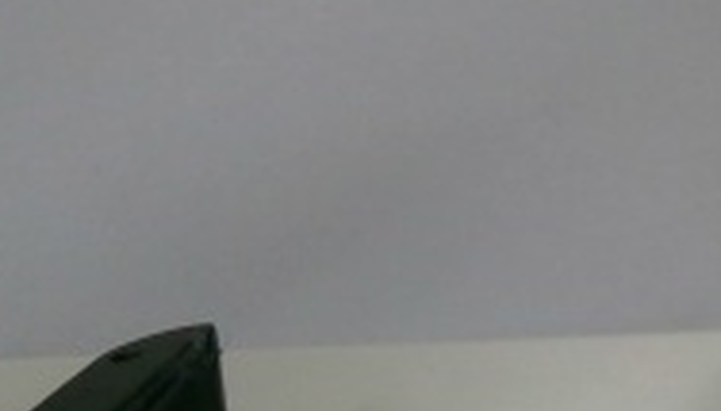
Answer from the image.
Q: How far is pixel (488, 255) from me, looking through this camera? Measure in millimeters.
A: 168 millimeters, roughly.
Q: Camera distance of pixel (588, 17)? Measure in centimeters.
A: 21.4 centimeters or so.
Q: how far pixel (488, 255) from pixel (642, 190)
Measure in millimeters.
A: Around 39 millimeters, point to point.
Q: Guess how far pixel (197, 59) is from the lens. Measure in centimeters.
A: It's roughly 21.2 centimeters from the lens.
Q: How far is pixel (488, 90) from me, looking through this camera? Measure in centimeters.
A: That's 19.9 centimeters.
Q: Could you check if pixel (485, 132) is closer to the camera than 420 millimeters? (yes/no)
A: yes
